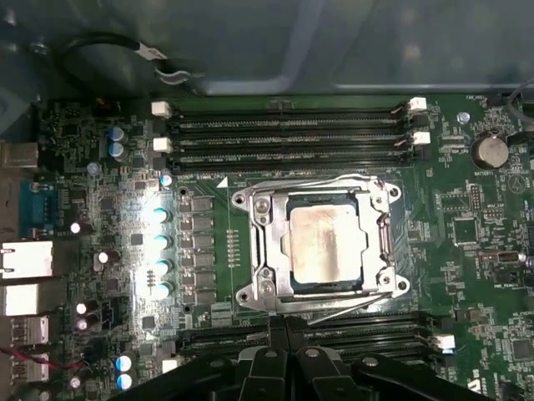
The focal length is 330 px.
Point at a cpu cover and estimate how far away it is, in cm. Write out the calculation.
Position in the image: (265, 251)
Opposite edges: (250, 255), (390, 242)
Span in the image = sqrt((390 - 250)**2 + (255 - 242)**2) = 141 px
Real span ~ 8.3 cm
Distance = focal length * real span / span in the image = 330 * 8.3 / 141 = 19.4 cm
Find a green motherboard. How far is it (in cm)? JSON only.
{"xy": [476, 251], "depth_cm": 20.5}
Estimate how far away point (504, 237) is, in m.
0.207
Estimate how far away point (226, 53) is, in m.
0.163
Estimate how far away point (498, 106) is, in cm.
21.6
